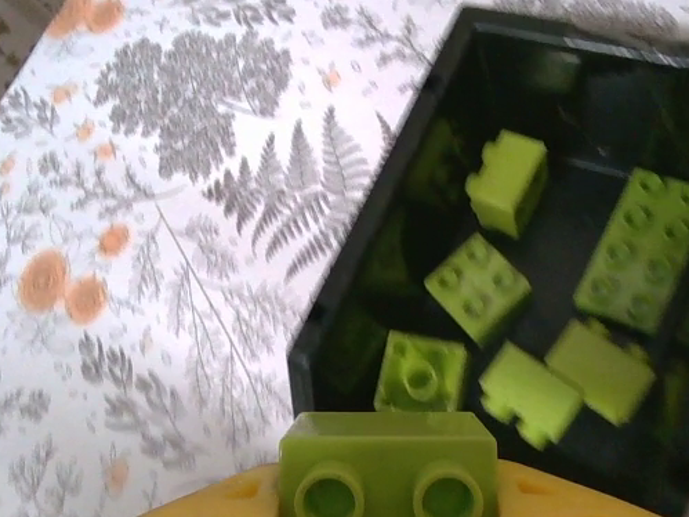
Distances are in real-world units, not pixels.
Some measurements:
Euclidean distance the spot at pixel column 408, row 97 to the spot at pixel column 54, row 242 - 0.240m.
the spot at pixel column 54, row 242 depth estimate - 0.354m.
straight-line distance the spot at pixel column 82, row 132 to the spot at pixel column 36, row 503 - 0.235m.
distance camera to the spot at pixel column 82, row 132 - 0.379m.
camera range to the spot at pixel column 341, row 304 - 0.178m.
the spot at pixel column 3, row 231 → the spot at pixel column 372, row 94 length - 0.267m.
